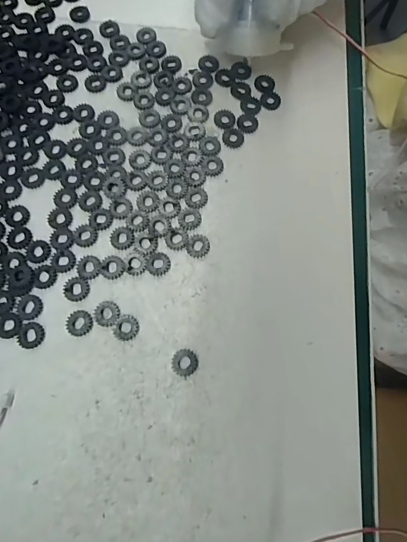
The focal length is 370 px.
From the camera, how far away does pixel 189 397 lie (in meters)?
0.152

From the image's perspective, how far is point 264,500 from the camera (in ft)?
0.455

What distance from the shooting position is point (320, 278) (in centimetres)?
16.5

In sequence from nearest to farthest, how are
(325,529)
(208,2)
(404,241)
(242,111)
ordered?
(325,529), (208,2), (242,111), (404,241)

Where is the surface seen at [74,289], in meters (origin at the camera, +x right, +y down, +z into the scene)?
(-0.056, 0.007, 0.162)

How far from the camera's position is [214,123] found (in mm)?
180

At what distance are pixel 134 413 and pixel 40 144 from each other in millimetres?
132

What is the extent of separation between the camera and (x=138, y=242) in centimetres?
16.7

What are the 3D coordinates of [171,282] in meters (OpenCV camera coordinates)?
(-0.014, 0.005, 0.164)

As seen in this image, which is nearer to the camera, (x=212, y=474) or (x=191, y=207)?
(x=212, y=474)

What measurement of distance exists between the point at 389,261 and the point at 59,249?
243 millimetres

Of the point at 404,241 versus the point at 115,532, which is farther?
the point at 404,241

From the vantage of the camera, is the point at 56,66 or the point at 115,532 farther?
the point at 56,66

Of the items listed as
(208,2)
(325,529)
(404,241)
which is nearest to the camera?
(325,529)

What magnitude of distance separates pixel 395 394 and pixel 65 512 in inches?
12.06

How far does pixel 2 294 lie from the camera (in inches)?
6.32

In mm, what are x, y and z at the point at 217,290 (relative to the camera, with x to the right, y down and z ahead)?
(6, 8, 162)

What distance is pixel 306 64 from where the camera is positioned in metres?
0.192

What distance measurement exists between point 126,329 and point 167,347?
0.019m

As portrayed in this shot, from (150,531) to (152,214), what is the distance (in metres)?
0.124

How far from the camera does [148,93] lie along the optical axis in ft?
0.606

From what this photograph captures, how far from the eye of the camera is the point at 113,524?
14.3 cm
